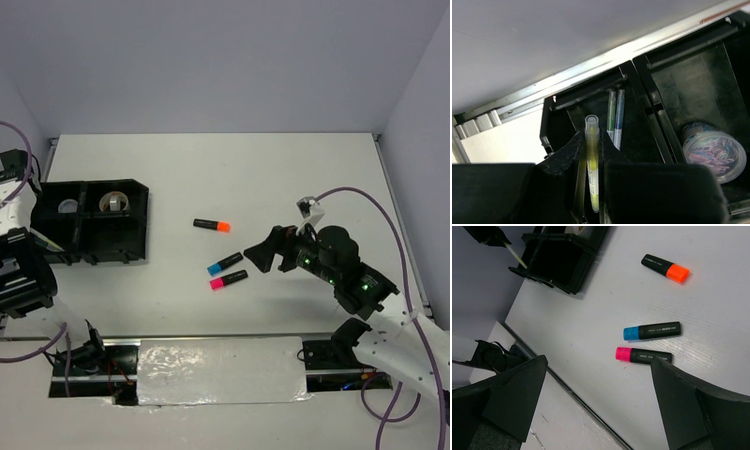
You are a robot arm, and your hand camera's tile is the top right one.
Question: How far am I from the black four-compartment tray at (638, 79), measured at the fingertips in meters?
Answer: Approx. 0.076 m

